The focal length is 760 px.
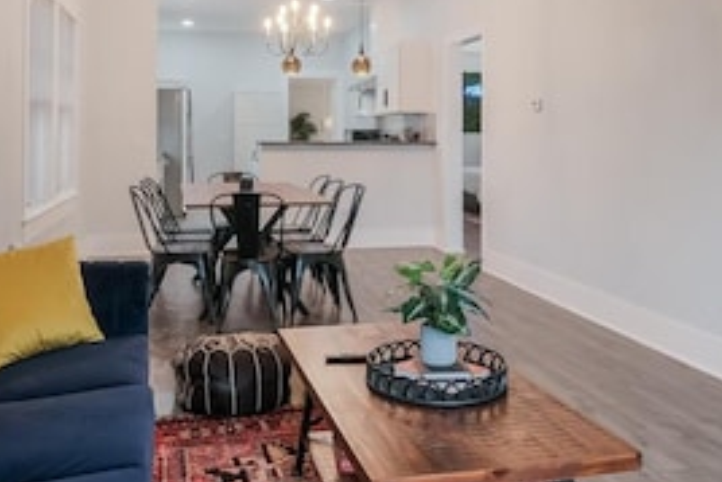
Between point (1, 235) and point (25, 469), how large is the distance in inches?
99.2

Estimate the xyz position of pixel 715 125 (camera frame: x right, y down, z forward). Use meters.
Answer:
(1.78, -0.60, 3.88)

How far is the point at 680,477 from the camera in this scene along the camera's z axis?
2816mm

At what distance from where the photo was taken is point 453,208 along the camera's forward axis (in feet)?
25.8

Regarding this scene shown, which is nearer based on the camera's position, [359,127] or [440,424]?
[440,424]

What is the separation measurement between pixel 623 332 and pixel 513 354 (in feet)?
2.89

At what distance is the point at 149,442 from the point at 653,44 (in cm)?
355

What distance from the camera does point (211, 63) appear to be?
11313 mm

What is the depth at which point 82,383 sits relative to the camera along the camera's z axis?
2390 mm

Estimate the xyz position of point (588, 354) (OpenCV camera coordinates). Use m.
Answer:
(1.22, 0.59, 4.29)

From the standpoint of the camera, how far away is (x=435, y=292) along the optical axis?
218 cm

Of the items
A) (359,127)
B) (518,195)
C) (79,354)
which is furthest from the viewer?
(359,127)

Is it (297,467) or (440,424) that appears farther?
(297,467)

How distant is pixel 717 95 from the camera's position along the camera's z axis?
384 cm

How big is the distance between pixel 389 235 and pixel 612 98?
3679 millimetres

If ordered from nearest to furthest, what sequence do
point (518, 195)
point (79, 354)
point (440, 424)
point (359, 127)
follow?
point (440, 424) < point (79, 354) < point (518, 195) < point (359, 127)

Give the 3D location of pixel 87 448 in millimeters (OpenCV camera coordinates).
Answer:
(-675, 498, 1908)

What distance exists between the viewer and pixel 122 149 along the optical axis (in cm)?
731

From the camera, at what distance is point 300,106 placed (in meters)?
11.8

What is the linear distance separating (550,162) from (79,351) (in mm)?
3881

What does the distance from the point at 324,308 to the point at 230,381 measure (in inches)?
84.3

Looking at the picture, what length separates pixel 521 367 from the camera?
4.02 metres

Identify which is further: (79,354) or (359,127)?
(359,127)
